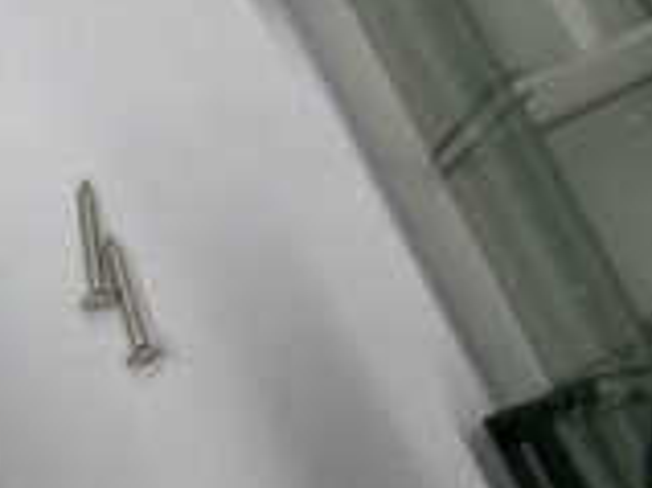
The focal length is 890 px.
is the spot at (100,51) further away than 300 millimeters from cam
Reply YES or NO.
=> NO
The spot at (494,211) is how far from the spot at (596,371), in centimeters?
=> about 3.1 centimeters
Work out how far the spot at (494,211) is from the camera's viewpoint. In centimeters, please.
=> about 15.6 centimeters
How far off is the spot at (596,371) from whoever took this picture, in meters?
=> about 0.148 meters
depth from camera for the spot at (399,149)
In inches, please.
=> about 7.0 inches
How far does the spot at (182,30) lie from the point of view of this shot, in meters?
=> about 0.175 meters
